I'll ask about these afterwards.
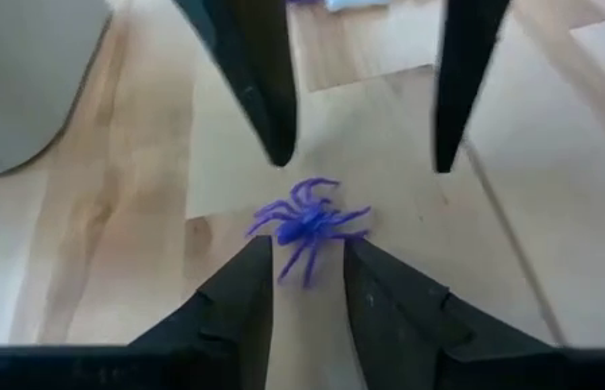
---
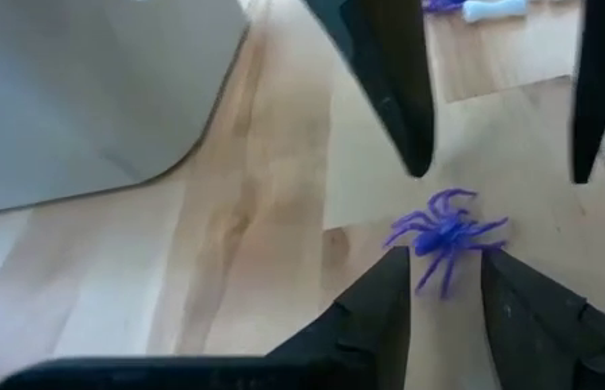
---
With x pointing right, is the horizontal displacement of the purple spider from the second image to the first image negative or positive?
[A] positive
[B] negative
B
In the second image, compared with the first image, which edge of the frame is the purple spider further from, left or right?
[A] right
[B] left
B
